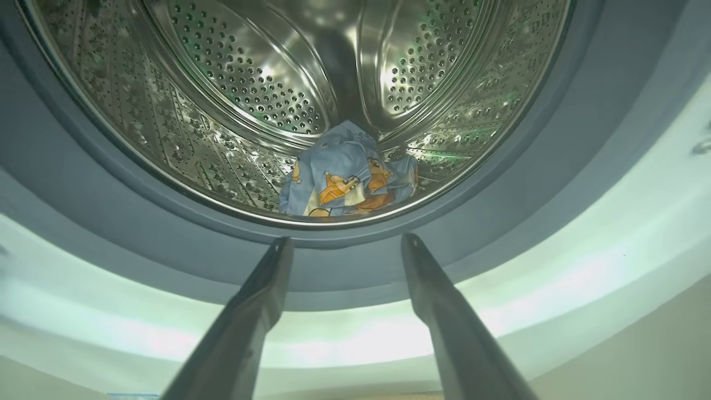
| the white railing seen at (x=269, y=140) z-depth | White railing not found. |
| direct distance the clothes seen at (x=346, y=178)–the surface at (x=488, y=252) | 17 centimetres. |
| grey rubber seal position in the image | (x=555, y=166) |
